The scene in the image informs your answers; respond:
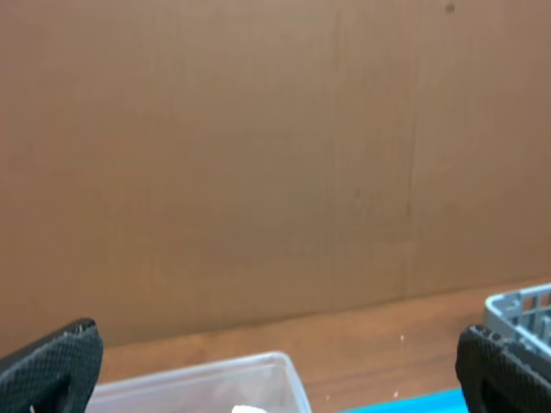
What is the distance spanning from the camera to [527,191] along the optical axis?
70.5cm

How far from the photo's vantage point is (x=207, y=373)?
1.532ft

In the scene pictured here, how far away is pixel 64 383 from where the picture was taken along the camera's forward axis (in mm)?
81

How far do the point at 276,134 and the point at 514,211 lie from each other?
49.7cm

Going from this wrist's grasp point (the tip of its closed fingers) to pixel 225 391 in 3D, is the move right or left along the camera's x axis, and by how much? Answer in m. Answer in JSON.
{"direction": "left", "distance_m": 0.065}

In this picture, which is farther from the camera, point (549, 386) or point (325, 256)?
point (325, 256)

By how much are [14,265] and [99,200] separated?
0.18 metres

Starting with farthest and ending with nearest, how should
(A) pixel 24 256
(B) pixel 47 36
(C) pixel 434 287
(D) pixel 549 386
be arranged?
(C) pixel 434 287
(A) pixel 24 256
(B) pixel 47 36
(D) pixel 549 386

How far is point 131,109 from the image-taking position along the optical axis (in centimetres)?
55.8

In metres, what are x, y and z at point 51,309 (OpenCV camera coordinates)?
(-0.388, 0.178, 0.646)

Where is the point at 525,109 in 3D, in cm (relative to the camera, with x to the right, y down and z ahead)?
(44.3, -17.2, 64.9)

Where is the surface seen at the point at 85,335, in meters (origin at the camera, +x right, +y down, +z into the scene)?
(-0.045, 0.031, 0.089)

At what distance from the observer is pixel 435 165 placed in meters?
0.66

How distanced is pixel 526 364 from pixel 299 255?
23.98 inches

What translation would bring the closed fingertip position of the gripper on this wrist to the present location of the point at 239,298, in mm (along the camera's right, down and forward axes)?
(-67, 136, 594)

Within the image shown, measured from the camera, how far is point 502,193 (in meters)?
0.70

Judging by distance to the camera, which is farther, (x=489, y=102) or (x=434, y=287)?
(x=434, y=287)

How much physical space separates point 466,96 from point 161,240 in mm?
572

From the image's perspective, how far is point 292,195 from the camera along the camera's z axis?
63.8 cm

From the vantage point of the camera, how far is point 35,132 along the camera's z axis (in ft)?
1.81

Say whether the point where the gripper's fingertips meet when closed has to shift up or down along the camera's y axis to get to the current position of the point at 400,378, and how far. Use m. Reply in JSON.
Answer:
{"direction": "down", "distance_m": 0.225}

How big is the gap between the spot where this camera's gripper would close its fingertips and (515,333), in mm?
529

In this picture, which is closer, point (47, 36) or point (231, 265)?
point (47, 36)

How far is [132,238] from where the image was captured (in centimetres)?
62.4

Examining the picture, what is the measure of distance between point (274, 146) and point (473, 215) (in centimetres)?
40.8

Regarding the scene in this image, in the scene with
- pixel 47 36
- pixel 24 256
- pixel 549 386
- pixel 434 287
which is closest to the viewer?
pixel 549 386

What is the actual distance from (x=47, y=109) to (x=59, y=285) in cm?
29.1
